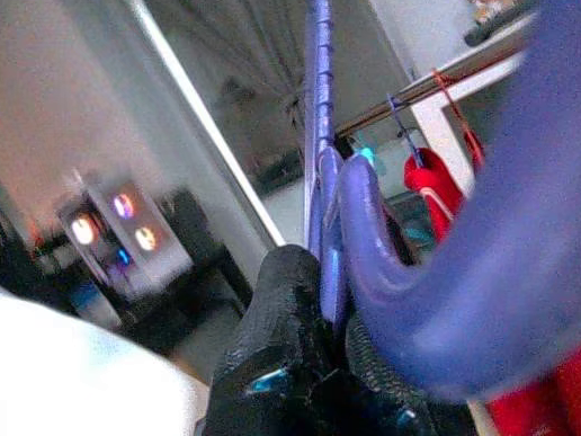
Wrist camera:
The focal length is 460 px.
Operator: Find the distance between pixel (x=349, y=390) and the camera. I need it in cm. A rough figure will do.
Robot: 6
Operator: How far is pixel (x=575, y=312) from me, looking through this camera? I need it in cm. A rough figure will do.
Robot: 6
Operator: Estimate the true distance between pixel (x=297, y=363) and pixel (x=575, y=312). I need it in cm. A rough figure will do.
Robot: 4
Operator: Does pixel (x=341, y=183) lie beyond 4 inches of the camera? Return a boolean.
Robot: False
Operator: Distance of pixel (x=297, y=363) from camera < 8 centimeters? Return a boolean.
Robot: True
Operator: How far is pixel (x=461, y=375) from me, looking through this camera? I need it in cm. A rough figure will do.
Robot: 6
